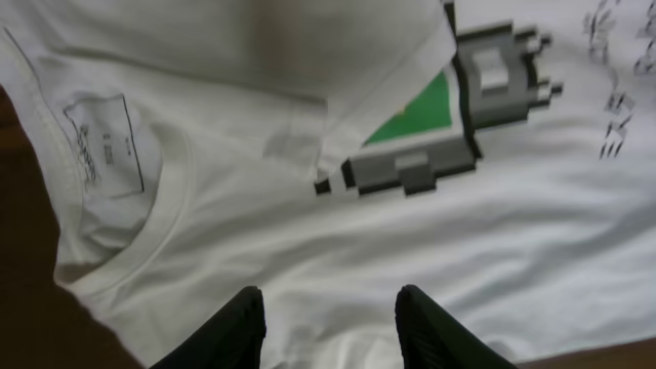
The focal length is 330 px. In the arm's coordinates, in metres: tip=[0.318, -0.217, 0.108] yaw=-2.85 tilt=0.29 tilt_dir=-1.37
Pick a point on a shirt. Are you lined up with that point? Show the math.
Shirt: at (306, 236)
Where the gripper would land: (323, 212)
Error right in the picture ≈ -0.010 m
Error up in the picture ≈ -0.015 m
Picture right, in the arm's axes = (cos(yaw), sin(yaw)) = (cos(-2.85), sin(-2.85)) = (-0.958, -0.287)
Picture up, in the arm's axes = (-sin(yaw), cos(yaw)) = (0.287, -0.958)
Move = error right × picture right + error up × picture up = -0.010 × (-0.958, -0.287) + (-0.015) × (0.287, -0.958) = (0.005, 0.017) m
New position = tip + move = (0.318, -0.217) + (0.005, 0.017) = (0.323, -0.200) m
Length of the move = √(0.005² + 0.017²) = 0.018 m
Lined up (within 0.02 m)? 0.018 < 0.02, so yes
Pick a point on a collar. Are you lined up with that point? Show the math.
Collar: at (154, 221)
Where the gripper would land: (323, 212)
Error right in the picture ≈ -0.101 m
Error up in the picture ≈ -0.006 m
Picture right, in the arm's axes = (cos(yaw), sin(yaw)) = (cos(-2.85), sin(-2.85)) = (-0.958, -0.287)
Picture up, in the arm's axes = (-sin(yaw), cos(yaw)) = (0.287, -0.958)
Move = error right × picture right + error up × picture up = -0.101 × (-0.958, -0.287) + (-0.006) × (0.287, -0.958) = (0.095, 0.035) m
New position = tip + move = (0.318, -0.217) + (0.095, 0.035) = (0.413, -0.182) m
Length of the move = √(0.095² + 0.035²) = 0.101 m
Lined up (within 0.02 m)? 0.101 ≥ 0.02, so no
